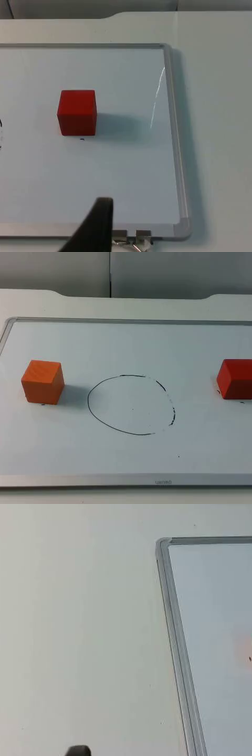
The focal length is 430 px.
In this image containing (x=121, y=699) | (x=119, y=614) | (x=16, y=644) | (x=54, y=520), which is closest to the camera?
(x=121, y=699)

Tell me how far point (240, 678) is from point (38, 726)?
221 mm

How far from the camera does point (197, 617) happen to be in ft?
1.760

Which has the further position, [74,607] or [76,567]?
[76,567]

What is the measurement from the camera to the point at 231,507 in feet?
2.382

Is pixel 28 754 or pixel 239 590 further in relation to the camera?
pixel 239 590

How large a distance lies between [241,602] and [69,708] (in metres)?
0.259

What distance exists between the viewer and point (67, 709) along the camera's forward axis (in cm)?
44.3

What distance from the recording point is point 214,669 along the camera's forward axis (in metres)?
0.481

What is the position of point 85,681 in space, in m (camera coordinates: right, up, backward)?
(-0.044, -0.056, -0.469)

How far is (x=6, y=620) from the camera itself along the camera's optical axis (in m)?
0.529

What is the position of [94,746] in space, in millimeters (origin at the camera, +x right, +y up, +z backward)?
(-30, -113, -415)

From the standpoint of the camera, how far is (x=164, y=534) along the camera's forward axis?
0.668m

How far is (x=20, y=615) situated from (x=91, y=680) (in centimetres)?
13.4

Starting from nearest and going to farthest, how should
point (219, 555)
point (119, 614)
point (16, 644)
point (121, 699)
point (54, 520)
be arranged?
point (121, 699), point (16, 644), point (119, 614), point (219, 555), point (54, 520)

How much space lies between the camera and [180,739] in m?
0.424

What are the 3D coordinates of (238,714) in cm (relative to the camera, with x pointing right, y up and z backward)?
(11.4, -8.6, -44.2)

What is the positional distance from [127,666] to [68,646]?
0.074 metres

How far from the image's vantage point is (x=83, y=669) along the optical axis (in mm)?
480

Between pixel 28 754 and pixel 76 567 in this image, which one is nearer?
pixel 28 754

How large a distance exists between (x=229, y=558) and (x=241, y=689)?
22.9cm

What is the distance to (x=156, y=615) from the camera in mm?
545

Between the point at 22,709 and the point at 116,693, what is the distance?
0.323ft
